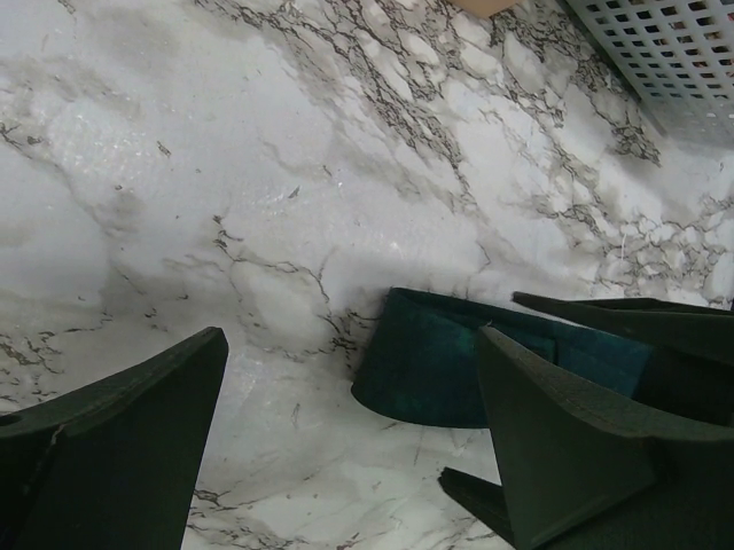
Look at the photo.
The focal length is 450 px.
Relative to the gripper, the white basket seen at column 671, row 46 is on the right.
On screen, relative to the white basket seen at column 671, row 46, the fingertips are lower.
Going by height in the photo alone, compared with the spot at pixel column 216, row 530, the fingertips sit higher.
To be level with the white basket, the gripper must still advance 17.3 cm.
